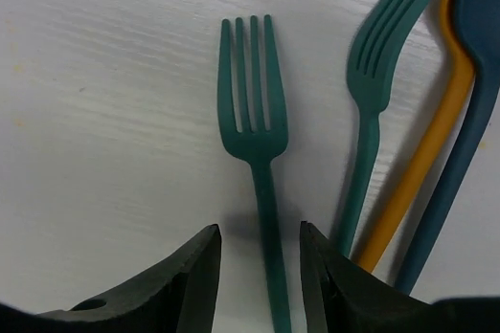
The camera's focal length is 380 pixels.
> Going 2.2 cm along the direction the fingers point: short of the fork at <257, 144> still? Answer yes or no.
No.
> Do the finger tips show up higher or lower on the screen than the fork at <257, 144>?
Lower.
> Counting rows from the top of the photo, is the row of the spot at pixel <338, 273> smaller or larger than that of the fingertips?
Larger.
